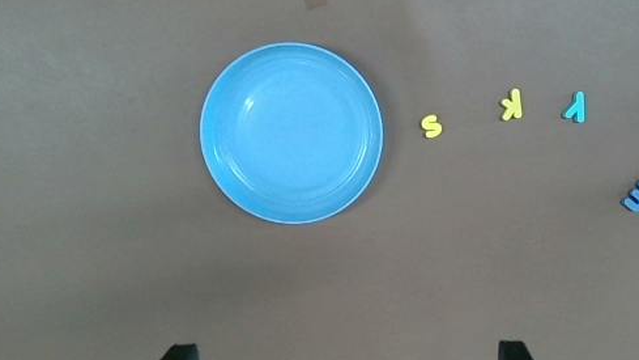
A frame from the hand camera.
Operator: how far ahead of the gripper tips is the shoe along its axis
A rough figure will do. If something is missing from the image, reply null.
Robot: null
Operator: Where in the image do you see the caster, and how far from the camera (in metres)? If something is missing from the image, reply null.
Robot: null
